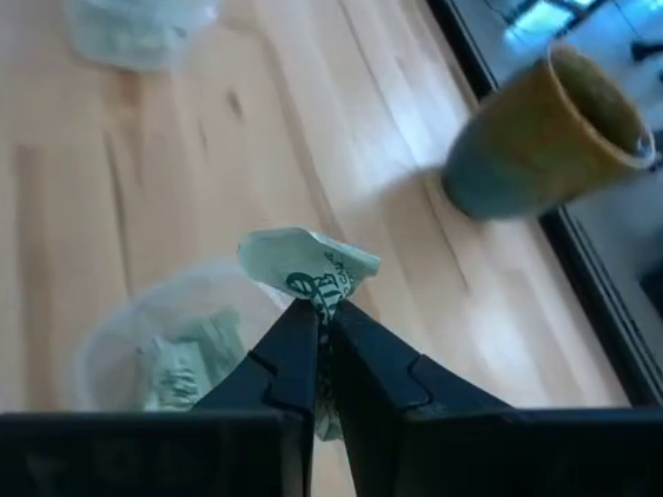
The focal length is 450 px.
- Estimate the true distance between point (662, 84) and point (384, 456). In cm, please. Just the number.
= 368.7
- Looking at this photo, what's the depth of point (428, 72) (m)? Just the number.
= 0.438
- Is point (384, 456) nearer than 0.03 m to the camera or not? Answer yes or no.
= No
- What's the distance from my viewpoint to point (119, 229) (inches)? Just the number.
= 8.3
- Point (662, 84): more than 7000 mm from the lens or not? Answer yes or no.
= No
